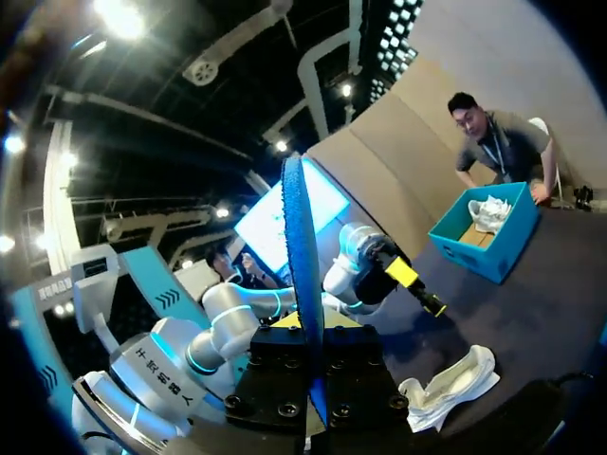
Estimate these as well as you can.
Compute the depth difference, the surface at column 205, row 172 minus the surface at column 234, row 336.
=> 3.64 meters.
I'd like to know the distance between the surface at column 205, row 172 and the surface at column 232, row 149.
=> 0.87 meters.
Check whether the distance from the camera to the surface at column 202, row 163 exceeds 2.7 meters. (Y/N)
=> Y.
